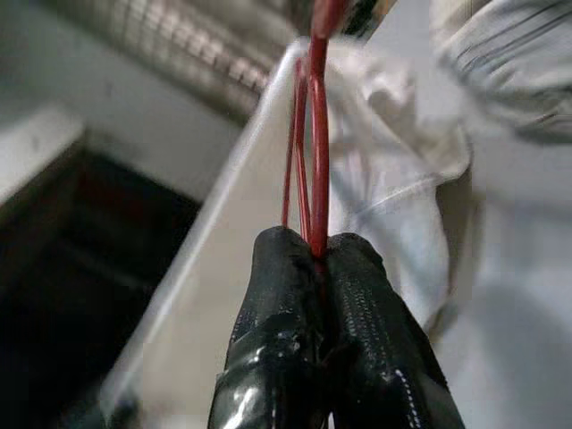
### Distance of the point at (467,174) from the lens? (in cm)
26.7

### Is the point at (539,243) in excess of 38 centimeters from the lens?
no

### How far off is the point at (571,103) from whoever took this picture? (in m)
0.159

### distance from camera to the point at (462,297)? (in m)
0.218

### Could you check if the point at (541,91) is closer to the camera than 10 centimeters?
no

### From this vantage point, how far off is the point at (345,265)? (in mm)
77

